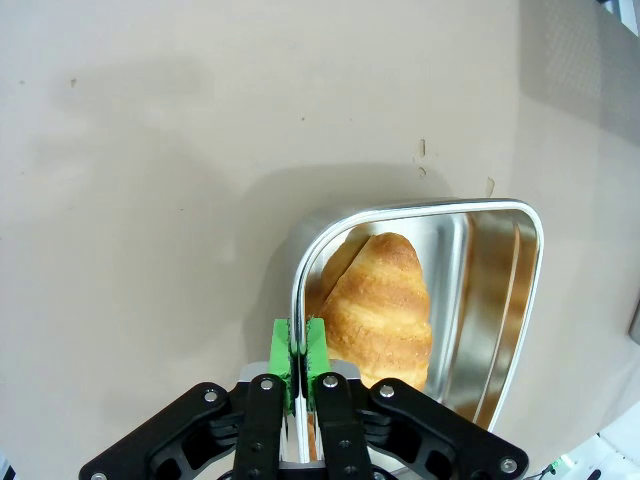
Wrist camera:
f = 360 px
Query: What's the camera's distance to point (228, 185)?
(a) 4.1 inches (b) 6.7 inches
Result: b
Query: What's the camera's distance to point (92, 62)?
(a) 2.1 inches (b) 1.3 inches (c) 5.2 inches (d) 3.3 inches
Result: c
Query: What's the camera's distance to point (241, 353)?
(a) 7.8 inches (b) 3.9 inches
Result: a
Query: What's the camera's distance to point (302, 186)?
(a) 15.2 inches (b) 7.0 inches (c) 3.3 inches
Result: b
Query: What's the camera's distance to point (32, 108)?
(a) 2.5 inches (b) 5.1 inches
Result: b
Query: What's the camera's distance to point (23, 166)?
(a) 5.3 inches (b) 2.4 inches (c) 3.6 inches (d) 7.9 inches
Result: a
